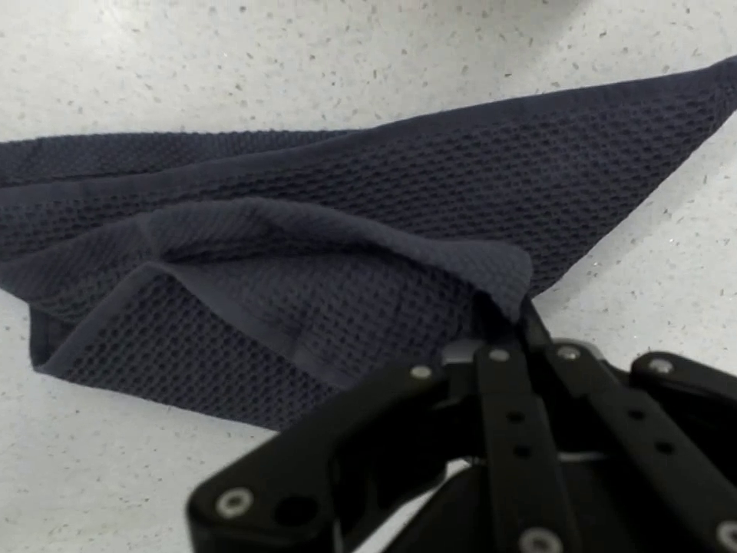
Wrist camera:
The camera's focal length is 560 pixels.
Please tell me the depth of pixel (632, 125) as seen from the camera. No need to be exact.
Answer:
Around 23 cm.
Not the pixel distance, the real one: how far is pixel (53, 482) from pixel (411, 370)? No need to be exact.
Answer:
My estimate is 28 cm.
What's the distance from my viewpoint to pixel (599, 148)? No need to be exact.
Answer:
I'd estimate 23 cm.
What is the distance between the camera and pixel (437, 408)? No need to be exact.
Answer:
12 cm.
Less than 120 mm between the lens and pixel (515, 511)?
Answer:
Yes
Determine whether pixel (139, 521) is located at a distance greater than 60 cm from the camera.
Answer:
No
